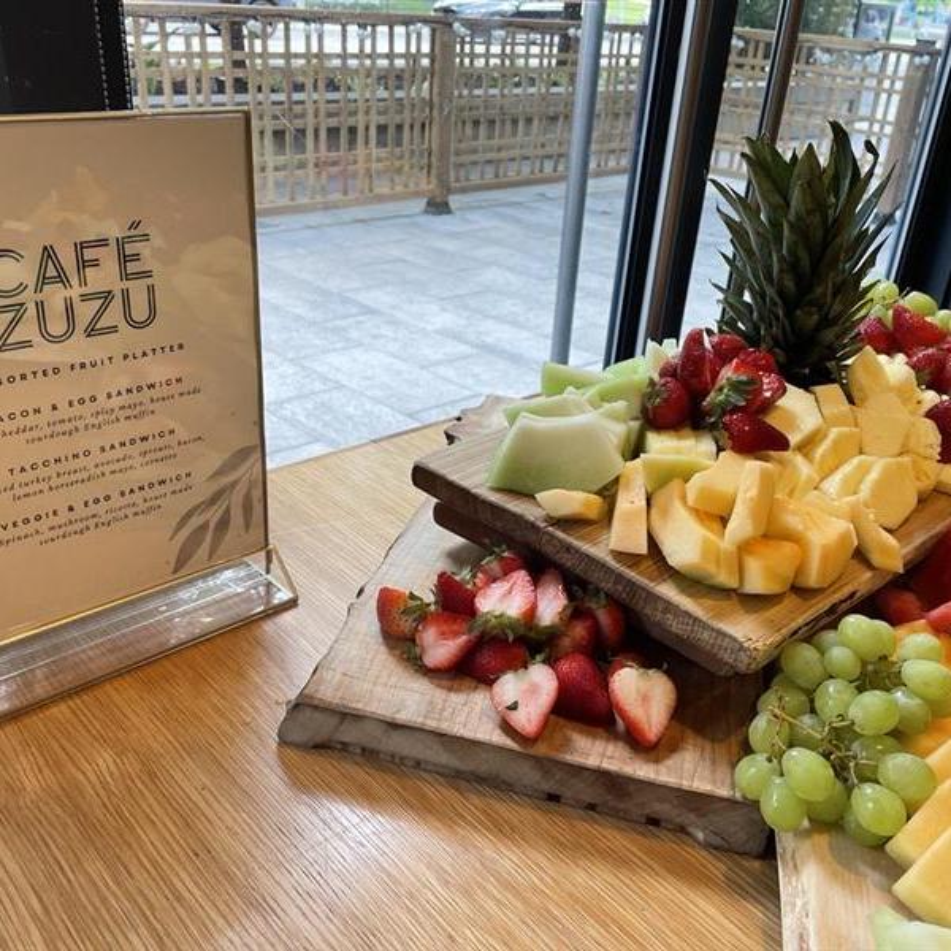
> Say the depth of the strawberry at 642,702. Answer in centimetres. Leave out the unit.
79.2
> which one closer to camera, the lower wooden platter at 498,756 or the pineapple?
lower wooden platter
> Along the viewing direction, how far away is the pineapple chunk at 691,539 (centimetres)? Leave out the unit.
80.2
> How far is it from the strawberry at 642,702 over to the pineapple chunk at 691,539 (centimetres)? Leave out the unit.
9.3
> how about the honeydew melon cube at 557,455, is it farther than 200cm from the camera
no
> Tell me which of point 10,706 and point 281,512 sits nearer to the lens.
point 10,706
> What distance separates point 531,649 from the camera (centimetres)? Leave out the unit.
82.5
